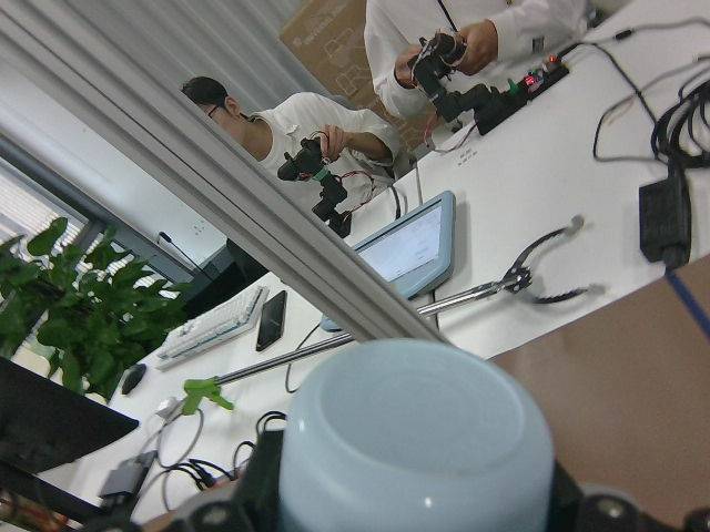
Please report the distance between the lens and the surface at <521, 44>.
It's roughly 1278 millimeters from the lens.
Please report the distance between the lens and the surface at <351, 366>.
It's roughly 123 millimeters from the lens.
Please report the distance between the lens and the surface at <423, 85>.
It's roughly 1114 millimeters from the lens.
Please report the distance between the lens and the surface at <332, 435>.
It's roughly 102 millimeters from the lens.
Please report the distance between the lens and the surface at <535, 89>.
It's roughly 1013 millimeters from the lens.
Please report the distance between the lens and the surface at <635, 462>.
It's roughly 418 millimeters from the lens.
